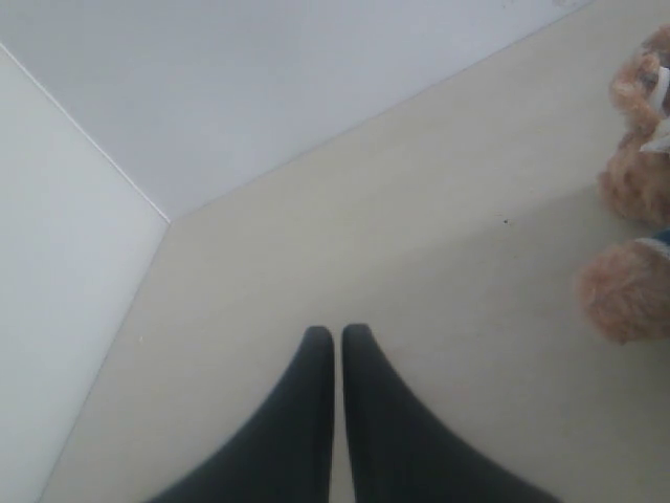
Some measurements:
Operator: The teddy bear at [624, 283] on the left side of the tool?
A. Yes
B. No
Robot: B. No
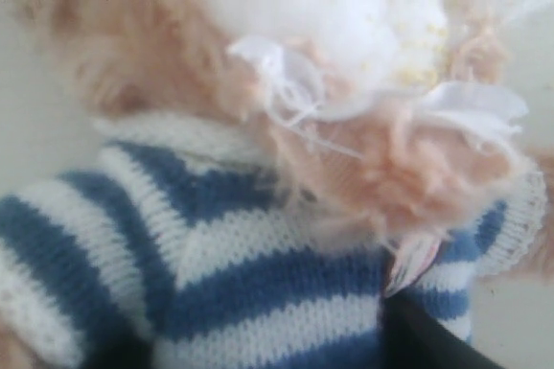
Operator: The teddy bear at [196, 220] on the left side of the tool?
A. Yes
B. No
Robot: A. Yes
